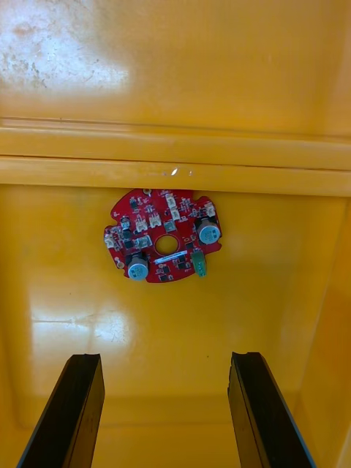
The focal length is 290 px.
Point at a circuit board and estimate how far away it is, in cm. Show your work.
Pixel: (139, 220)
Edge pixels: (104, 234), (218, 237)
Apparent size = sqrt((218 - 104)**2 + (237 - 234)**2) = 114 px
True size ~ 8.8 cm
Distance from the camera = focal length * true size / apparent size = 290 * 8.8 / 114 = 22.4 cm
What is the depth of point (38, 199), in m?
0.224
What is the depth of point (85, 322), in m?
0.263
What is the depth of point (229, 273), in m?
0.256
